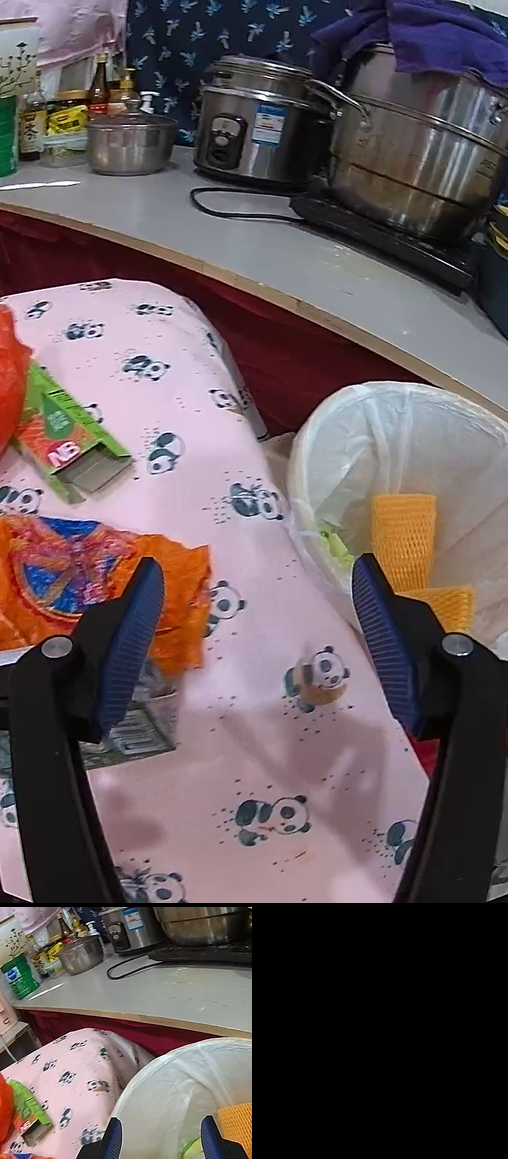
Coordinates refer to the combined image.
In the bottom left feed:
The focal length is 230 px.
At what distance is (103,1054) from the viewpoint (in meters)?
0.419

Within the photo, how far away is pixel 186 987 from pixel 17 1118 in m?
0.388

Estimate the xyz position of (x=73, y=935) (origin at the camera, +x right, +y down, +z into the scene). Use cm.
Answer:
(-21.7, -38.7, 84.5)

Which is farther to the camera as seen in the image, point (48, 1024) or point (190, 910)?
point (48, 1024)

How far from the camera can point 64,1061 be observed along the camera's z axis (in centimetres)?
43.0

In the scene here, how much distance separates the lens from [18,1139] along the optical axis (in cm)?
31.6

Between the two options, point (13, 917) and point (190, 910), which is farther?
point (13, 917)

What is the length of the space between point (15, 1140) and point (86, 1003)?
352 mm

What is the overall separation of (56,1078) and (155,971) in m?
0.357

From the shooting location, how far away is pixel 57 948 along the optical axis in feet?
3.575

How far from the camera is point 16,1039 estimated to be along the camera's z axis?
2.673ft

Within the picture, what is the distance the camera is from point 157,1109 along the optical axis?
0.321 m

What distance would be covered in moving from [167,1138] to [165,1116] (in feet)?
0.138

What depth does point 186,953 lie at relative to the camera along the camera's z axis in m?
0.508

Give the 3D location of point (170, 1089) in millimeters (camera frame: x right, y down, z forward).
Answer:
(65, 82, 328)

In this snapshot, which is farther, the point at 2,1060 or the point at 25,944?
the point at 25,944

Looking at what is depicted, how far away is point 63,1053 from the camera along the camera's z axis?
0.456m

